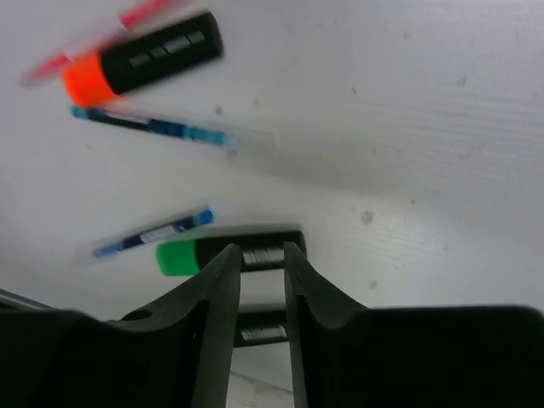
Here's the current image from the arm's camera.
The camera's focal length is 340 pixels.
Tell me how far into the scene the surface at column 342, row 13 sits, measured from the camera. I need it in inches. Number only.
6.4
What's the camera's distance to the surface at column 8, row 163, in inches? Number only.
10.4
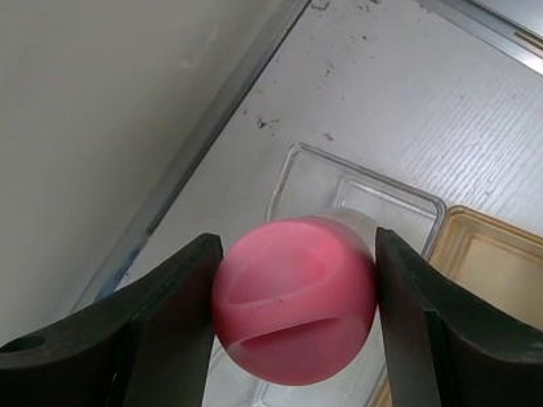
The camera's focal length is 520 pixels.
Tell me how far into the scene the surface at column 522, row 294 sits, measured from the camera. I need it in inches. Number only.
10.1
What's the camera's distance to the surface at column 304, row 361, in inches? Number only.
4.8
